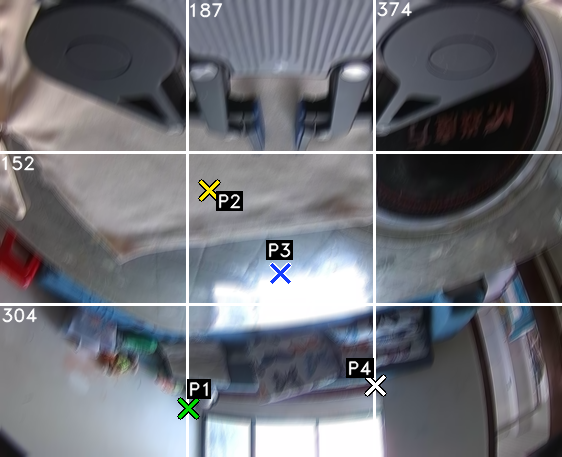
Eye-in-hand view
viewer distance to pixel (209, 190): 20.5 cm
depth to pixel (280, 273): 31.9 cm
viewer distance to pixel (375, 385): 170.9 cm
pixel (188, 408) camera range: 219.3 cm
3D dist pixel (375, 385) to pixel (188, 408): 205.0 cm
